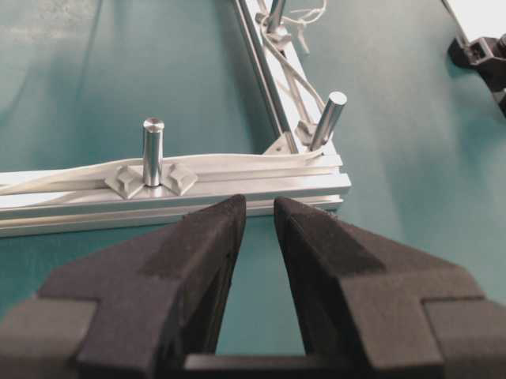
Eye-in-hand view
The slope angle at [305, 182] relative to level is 11 deg.
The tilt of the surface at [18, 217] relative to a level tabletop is 84 deg.
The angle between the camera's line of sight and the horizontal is 50 deg.
